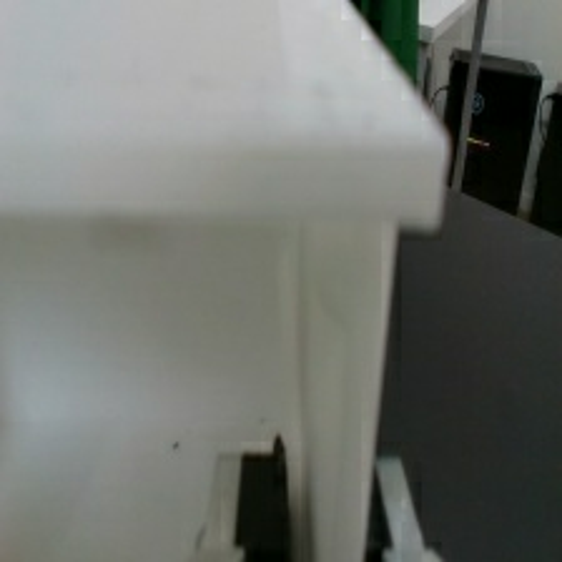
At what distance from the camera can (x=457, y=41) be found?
2.37 meters

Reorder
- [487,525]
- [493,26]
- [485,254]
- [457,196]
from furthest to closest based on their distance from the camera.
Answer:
[493,26] > [457,196] > [485,254] > [487,525]

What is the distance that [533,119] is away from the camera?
211.5cm

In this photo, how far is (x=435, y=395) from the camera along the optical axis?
0.709ft

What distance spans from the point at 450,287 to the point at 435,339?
0.05 meters

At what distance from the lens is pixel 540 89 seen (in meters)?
2.05

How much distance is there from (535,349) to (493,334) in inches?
0.94

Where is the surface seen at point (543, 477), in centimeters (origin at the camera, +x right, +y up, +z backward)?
(12.1, -5.3, -18.6)

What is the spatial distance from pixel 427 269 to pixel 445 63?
2.42 meters

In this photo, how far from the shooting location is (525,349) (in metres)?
0.24

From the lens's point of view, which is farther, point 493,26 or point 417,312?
point 493,26

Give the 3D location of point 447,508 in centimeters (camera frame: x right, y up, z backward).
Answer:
(7.2, -5.7, -17.5)

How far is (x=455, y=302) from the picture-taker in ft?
0.88

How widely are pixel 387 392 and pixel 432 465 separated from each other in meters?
0.03

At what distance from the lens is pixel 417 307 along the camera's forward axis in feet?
0.86

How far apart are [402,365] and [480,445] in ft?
0.15

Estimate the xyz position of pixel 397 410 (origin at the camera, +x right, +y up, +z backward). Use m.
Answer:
(0.059, -0.039, -0.208)

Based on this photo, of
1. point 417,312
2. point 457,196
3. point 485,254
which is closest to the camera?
point 417,312

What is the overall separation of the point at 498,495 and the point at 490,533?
0.050 ft

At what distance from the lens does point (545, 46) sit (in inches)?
81.30

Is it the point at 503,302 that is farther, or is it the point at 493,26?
the point at 493,26

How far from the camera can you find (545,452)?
0.640 feet
